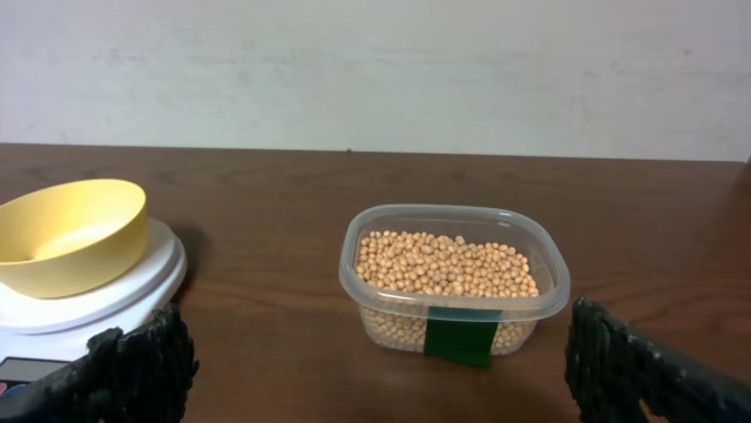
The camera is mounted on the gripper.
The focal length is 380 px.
The scale near (48, 327) is the target; the vertical direction the bowl near (74, 227) needs to travel in the image is down.
To reach the horizontal middle of the picture, the scale near (48, 327) must slide right.
On the horizontal axis of the image, the bowl near (74, 227) is positioned relative to the gripper on the left.
